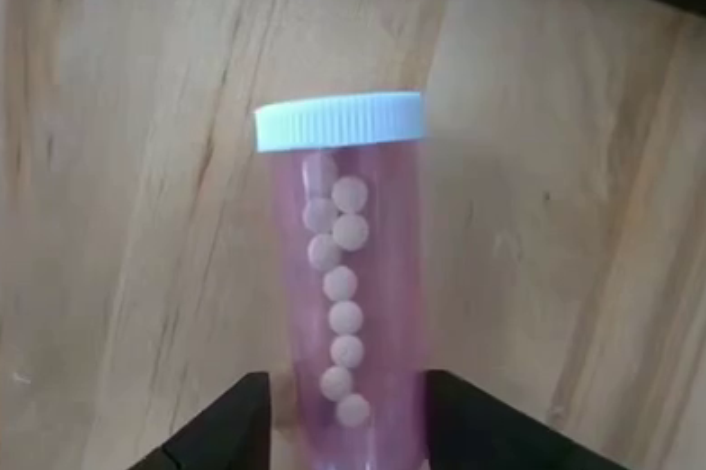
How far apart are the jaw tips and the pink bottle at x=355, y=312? 1.9 cm
